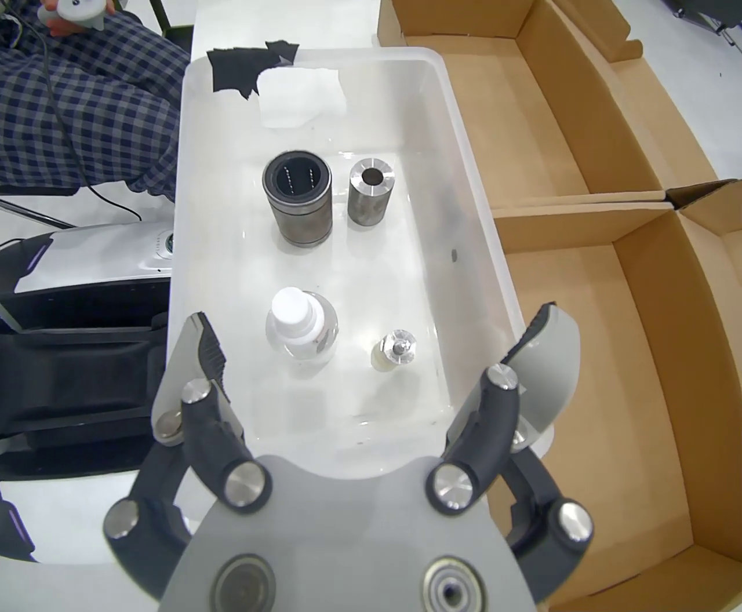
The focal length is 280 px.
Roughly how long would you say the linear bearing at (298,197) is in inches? 3.1 inches
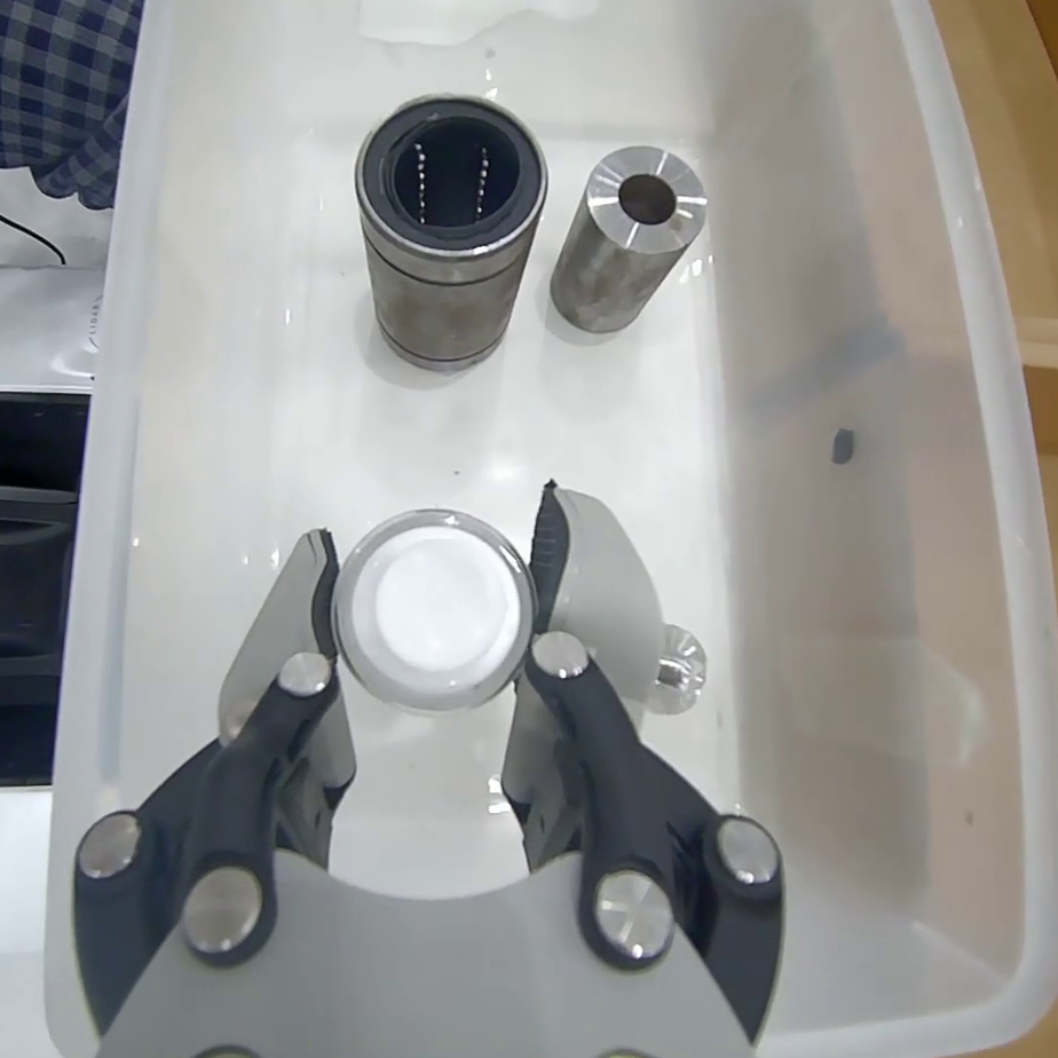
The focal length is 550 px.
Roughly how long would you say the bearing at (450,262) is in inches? 3.1 inches
